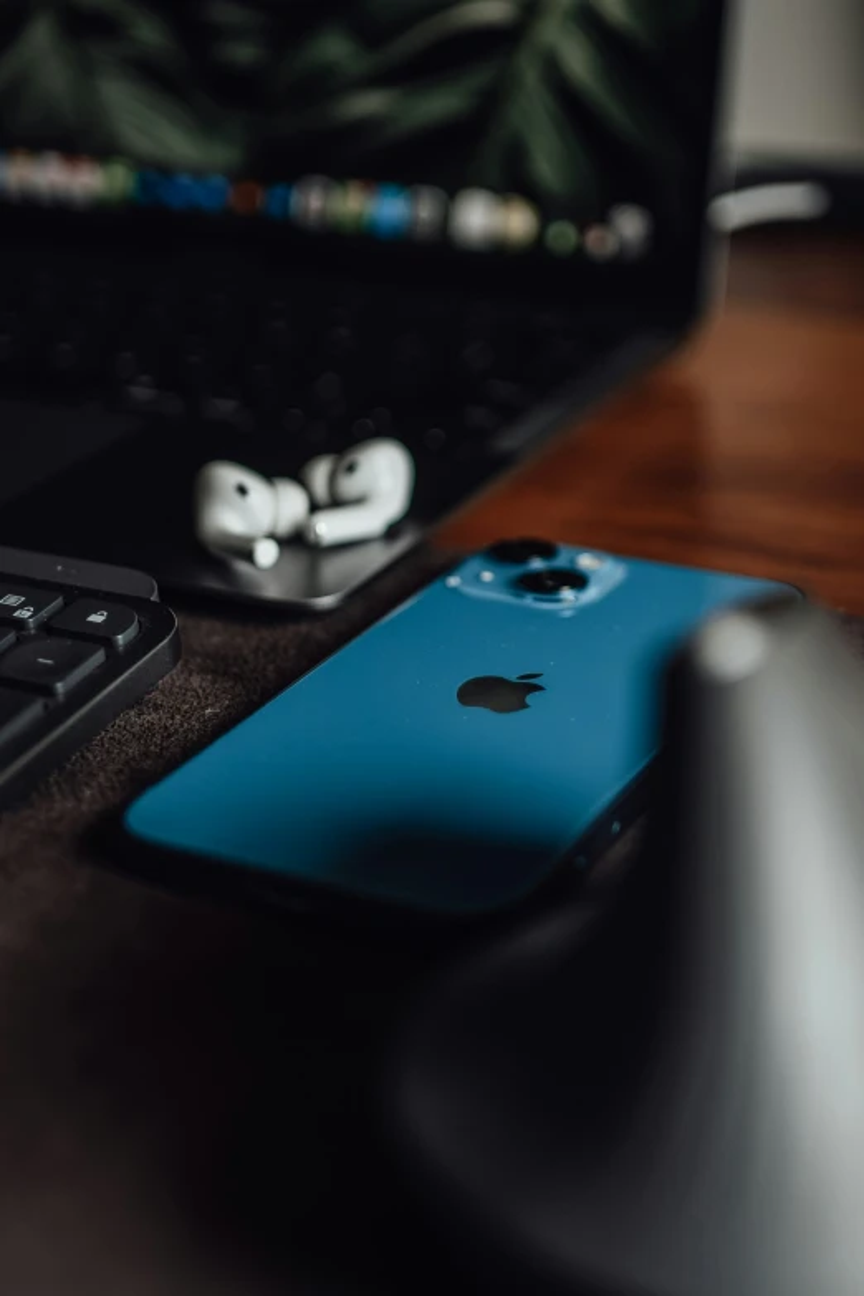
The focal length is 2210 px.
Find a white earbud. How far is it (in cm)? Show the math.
Position in the image: (247, 512)
Edges: (196, 495), (298, 528)
Size in pixels = √((298 − 196)² + (528 − 495)²) = 107 px
Actual size ≈ 2.4 cm
Depth = focal length × actual size / size in pixels = 2210 × 2.4 / 107 = 49.6 cm
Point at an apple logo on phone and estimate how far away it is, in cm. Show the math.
Position in the image: (499, 692)
Edges: (457, 696), (545, 691)
Size in pixels = √((545 − 457)² + (696 − 691)²) = 88 px
Actual size ≈ 1.7 cm
Depth = focal length × actual size / size in pixels = 2210 × 1.7 / 88 = 42.7 cm
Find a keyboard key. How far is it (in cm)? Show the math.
Position in the image: (98, 621)
Edges: (55, 618), (136, 626)
Size in pixels = √((136 − 55)² + (626 − 618)²) = 81 px
Actual size ≈ 1.5 cm
Depth = focal length × actual size / size in pixels = 2210 × 1.5 / 81 = 40.9 cm
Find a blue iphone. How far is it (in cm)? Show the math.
Position in the image: (447, 740)
Edges: (169, 879), (785, 586)
Size in pixels = √((785 − 169)² + (879 − 586)²) = 682 px
Actual size ≈ 12.3 cm
Depth = focal length × actual size / size in pixels = 2210 × 12.3 / 682 = 39.9 cm
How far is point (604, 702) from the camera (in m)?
0.412
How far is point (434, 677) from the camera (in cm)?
42.4
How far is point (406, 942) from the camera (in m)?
0.358
